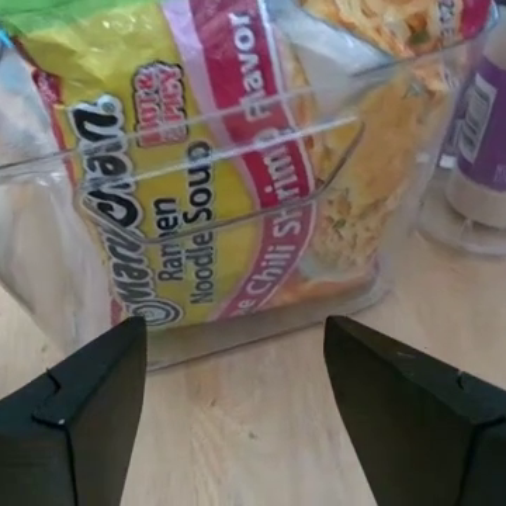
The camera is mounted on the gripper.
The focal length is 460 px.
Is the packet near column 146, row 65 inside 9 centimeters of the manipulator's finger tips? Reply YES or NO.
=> YES
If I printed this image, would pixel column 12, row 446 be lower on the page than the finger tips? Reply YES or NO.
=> YES
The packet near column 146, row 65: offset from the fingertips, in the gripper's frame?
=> 2.0 centimeters left / 6.0 centimeters up / 0.8 centimeters forward
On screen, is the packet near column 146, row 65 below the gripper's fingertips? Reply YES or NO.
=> NO
